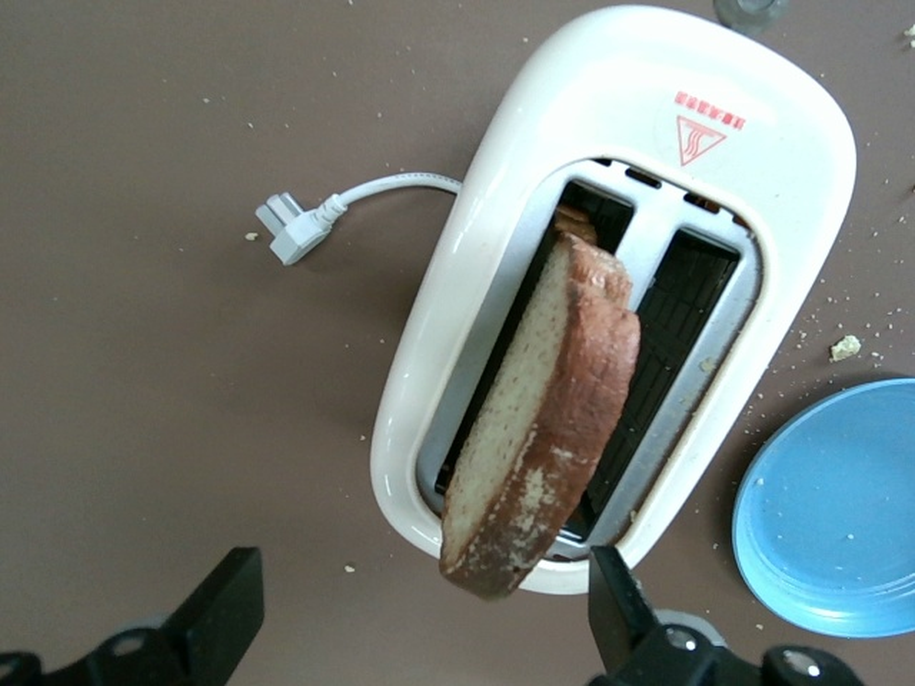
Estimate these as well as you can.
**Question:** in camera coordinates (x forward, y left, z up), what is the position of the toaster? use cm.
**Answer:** (17.5, -6.0, 7.2)

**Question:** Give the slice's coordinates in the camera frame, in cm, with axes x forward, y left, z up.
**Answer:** (13.1, -2.0, -1.6)

